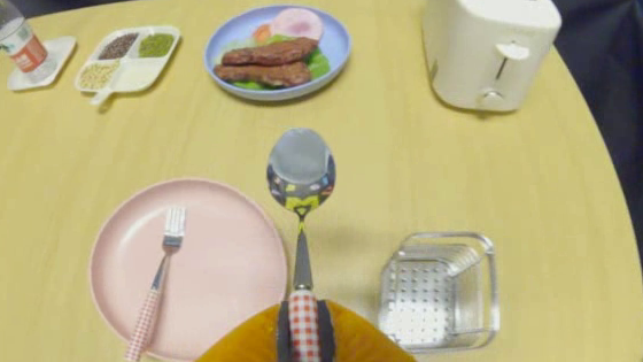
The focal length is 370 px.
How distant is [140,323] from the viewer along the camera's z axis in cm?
27.8

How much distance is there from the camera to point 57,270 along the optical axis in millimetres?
319

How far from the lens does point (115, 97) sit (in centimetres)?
45.2

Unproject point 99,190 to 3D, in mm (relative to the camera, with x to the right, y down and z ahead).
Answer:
(-256, 19, 374)

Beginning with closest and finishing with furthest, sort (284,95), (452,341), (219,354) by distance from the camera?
(219,354) → (452,341) → (284,95)

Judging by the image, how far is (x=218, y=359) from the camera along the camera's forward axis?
0.323 ft

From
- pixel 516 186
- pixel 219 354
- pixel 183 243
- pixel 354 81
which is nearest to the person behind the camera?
pixel 219 354

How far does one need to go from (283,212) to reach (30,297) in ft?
1.050

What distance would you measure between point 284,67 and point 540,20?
0.992 ft

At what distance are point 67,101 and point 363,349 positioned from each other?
1.832 feet

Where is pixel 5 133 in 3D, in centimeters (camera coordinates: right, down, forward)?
(-50.5, -6.8, 42.3)

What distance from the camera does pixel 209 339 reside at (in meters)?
0.290

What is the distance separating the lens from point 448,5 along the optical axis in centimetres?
34.2

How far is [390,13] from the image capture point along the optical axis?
0.544 meters

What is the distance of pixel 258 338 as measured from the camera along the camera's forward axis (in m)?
0.115

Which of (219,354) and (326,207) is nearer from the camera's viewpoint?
(219,354)

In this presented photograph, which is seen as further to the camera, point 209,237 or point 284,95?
point 284,95

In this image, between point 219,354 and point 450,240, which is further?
point 450,240

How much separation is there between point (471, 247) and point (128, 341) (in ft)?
1.095

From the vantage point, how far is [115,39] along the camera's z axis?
1.602 ft

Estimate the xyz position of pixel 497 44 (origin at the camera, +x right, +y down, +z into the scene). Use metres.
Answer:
(0.179, -0.152, 0.317)

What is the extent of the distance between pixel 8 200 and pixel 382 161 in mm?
489

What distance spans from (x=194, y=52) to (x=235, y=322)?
42.7cm
